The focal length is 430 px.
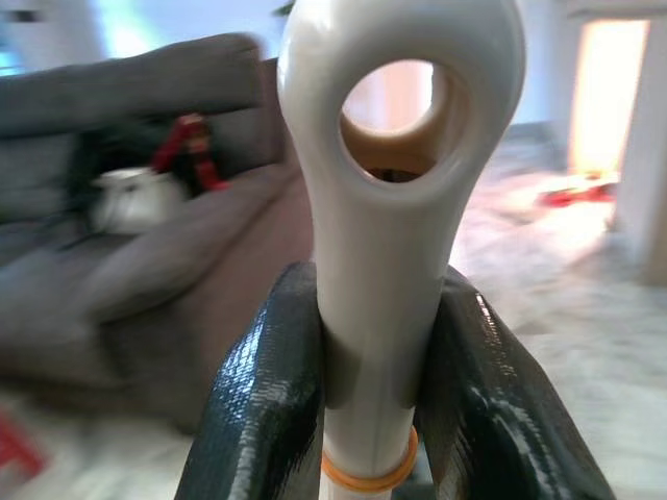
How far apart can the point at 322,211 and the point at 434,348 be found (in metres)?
0.032

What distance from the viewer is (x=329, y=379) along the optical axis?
79 mm

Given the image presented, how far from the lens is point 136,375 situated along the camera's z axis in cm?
93.5

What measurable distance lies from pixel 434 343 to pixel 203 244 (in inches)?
33.32

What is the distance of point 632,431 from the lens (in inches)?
34.62

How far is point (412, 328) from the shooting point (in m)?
0.069

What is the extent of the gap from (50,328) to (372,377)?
3.468 feet

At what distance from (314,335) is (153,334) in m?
0.885

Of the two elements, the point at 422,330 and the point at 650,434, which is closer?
the point at 422,330

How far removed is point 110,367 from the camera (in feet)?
2.996

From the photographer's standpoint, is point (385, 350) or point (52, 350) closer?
point (385, 350)

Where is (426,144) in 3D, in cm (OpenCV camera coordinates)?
(1.4, -1.6, 6.4)

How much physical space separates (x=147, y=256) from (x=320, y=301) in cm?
82.9

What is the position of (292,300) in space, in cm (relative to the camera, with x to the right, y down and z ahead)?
(-0.7, 0.9, 7.2)

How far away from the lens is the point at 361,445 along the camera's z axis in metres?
0.088

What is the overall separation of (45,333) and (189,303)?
36.3cm

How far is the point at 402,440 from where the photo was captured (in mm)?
91

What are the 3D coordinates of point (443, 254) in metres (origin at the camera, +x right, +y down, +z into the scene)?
(0.016, 0.001, 0.064)

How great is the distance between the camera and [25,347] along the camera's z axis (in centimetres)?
95.1

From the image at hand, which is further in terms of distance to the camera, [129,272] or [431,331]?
[129,272]

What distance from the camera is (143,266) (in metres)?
0.798
